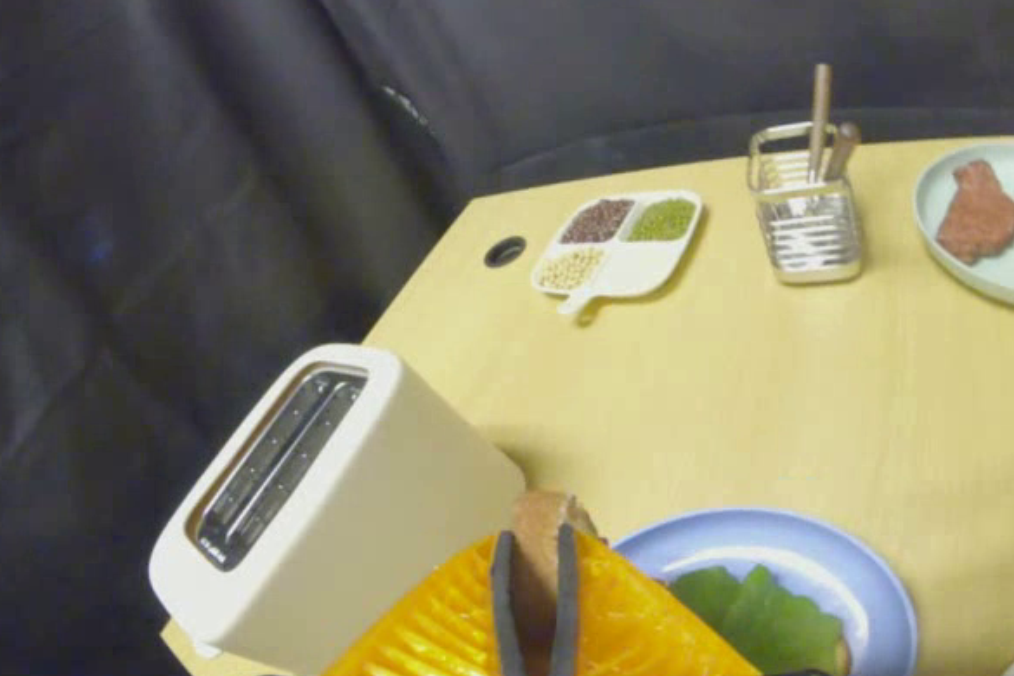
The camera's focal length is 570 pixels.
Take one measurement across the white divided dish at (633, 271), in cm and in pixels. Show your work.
Physical span ≈ 17.7 cm
Edge pixels: (531, 271), (699, 223)
Span in pixels = √((699 − 531)² + (271 − 223)²) = 175 px
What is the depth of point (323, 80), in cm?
78.2
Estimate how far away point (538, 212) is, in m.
0.71
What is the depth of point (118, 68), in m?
0.53
